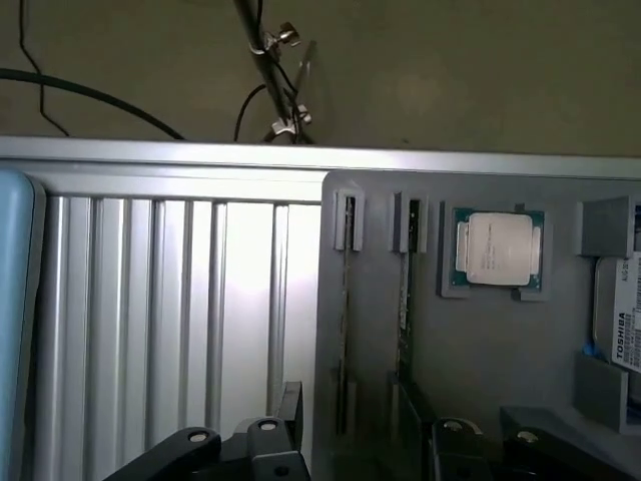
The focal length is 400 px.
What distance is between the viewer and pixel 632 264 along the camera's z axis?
0.207 metres

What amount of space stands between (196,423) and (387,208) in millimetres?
185

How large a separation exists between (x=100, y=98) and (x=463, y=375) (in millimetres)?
398

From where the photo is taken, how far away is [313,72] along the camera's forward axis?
1.117m

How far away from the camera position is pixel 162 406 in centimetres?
25.7

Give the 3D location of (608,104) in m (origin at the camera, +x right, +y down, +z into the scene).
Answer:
(0.826, -0.402, 1.115)

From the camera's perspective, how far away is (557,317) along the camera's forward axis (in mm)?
243

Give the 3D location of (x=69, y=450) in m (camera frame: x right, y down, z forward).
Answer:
(-0.164, 0.135, 0.256)

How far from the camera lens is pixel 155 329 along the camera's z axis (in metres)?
0.257

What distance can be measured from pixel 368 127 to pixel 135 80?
68.1cm

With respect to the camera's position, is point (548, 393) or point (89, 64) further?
point (89, 64)

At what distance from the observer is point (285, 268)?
0.257 meters

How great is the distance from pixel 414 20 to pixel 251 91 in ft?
1.670

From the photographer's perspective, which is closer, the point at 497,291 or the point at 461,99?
the point at 497,291

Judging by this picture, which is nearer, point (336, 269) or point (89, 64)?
point (336, 269)

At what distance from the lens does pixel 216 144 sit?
0.254m

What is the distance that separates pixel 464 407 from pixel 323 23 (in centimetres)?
114.8

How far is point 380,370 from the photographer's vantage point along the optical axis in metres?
0.243

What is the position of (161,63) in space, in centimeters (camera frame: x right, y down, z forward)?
(-45.4, -52.2, 112.3)

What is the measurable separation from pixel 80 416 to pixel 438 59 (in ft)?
3.893

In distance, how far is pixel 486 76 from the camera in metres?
1.119
